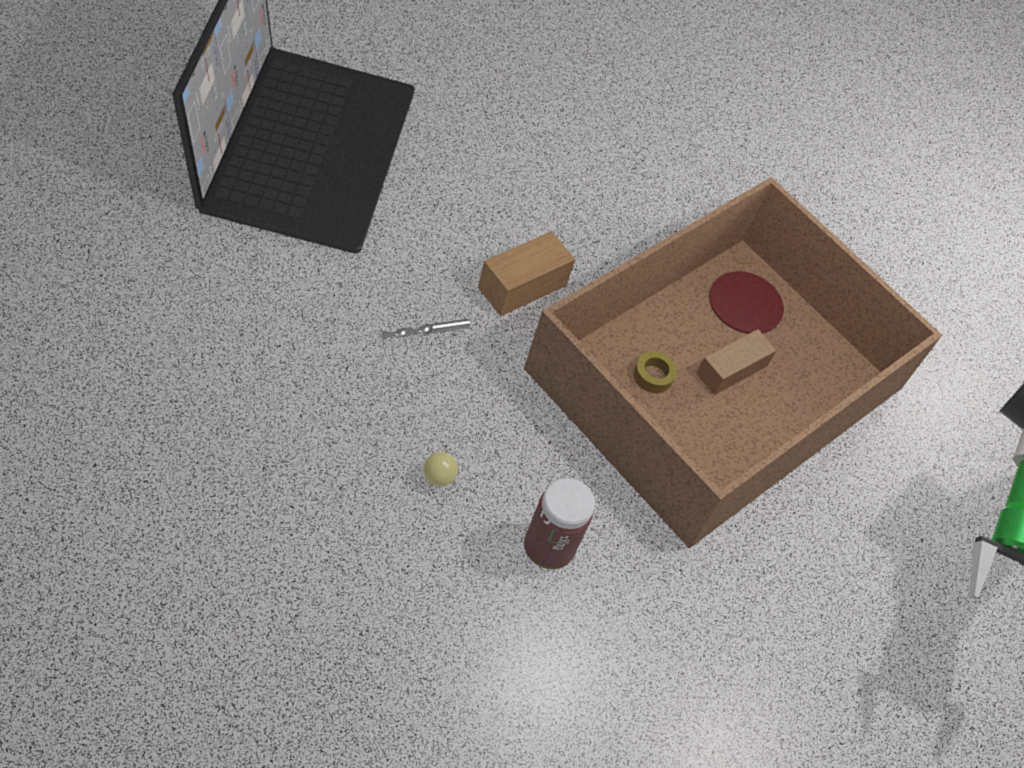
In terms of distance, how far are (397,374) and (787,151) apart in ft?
2.336

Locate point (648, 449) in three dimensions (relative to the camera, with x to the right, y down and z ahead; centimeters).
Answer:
(15.4, 7.4, 149.5)

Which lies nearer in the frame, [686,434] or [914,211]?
[686,434]

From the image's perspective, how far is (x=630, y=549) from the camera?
59.62 inches

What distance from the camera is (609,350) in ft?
5.455

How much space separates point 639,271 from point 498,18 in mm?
563

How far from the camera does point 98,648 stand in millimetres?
1343

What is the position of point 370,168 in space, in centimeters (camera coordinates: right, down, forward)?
(-18.7, -28.4, 174.8)

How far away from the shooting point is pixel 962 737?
1.457 metres

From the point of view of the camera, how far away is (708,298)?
1739mm

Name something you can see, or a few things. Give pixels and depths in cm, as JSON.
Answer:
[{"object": "block", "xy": [525, 273], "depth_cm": 164.1}]

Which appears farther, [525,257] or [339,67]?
[339,67]

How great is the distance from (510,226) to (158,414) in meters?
0.529

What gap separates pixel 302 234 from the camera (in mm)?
1668

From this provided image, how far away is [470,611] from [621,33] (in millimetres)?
984

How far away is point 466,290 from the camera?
5.509ft

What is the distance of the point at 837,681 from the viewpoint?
146.8 centimetres

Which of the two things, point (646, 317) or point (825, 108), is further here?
point (825, 108)
